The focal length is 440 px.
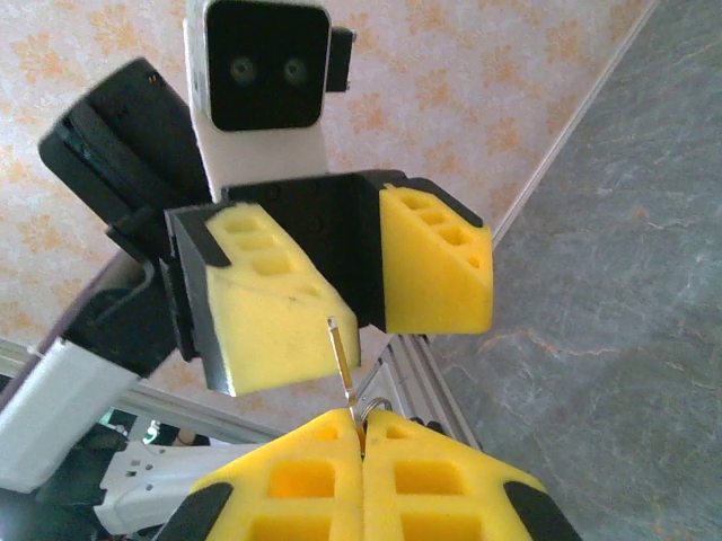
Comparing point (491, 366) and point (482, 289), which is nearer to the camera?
point (482, 289)

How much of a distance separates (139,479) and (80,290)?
35.5 cm

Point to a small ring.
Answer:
[369, 408]

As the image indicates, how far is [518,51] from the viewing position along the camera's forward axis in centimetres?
58.9

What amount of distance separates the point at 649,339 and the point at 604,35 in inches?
18.27

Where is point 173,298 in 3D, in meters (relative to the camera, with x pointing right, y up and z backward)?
(-0.070, -0.011, -0.160)

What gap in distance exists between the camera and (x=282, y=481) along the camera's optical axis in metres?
0.07

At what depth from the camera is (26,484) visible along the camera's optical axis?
33.6 cm

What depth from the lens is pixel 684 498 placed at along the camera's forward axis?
10.90 inches

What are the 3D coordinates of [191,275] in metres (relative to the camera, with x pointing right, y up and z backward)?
(-0.049, -0.002, -0.122)

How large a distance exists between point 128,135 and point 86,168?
0.03m

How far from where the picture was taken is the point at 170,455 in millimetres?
392

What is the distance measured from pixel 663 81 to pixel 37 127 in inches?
27.96

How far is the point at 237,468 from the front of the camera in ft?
0.22

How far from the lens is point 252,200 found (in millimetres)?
157

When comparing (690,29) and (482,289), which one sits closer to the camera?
(482,289)

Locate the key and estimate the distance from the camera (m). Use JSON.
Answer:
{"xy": [341, 358], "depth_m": 0.099}

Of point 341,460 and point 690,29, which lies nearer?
point 341,460

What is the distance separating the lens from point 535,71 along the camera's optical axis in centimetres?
60.2
